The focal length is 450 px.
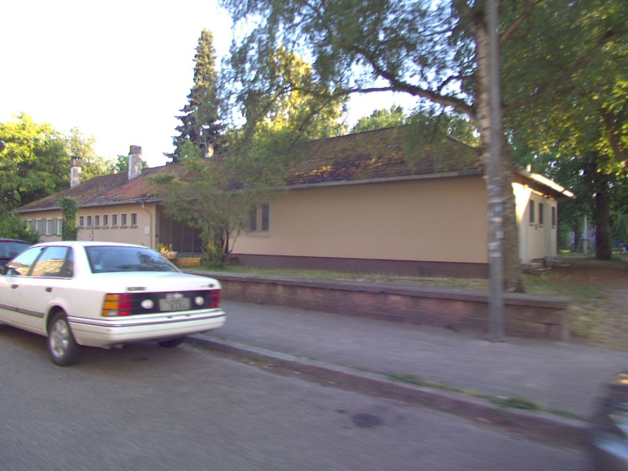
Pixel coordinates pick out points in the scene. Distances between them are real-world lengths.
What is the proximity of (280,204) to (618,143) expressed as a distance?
42.2 feet

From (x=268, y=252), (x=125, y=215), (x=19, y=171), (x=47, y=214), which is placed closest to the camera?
(x=268, y=252)

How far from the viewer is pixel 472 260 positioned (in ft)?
47.1

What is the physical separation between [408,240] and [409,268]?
3.12ft

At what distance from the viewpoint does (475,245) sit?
14.3 m

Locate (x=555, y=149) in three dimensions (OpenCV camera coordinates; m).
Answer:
(22.51, -7.90, 44.30)

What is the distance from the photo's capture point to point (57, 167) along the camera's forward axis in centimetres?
4154

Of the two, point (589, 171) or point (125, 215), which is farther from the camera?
point (125, 215)

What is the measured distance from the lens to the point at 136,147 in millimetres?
30394

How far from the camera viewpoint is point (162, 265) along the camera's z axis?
5.71m

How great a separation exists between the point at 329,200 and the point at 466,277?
18.6 ft

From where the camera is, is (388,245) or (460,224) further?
(388,245)

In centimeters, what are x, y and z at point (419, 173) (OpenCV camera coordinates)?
(338, -196, 1487)

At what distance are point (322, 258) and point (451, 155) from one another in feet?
19.4

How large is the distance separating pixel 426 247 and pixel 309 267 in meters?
4.87

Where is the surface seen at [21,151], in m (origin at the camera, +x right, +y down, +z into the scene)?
(-27.02, -7.55, 39.08)

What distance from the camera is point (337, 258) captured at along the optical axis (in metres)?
17.2

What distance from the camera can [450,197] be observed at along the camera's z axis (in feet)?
48.5

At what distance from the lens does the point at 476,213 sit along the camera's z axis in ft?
47.1

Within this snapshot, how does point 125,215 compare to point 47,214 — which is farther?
point 47,214

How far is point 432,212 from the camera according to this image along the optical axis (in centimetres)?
1512

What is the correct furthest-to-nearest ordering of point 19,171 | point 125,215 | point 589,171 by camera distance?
point 19,171 → point 125,215 → point 589,171

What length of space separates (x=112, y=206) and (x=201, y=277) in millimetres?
24328
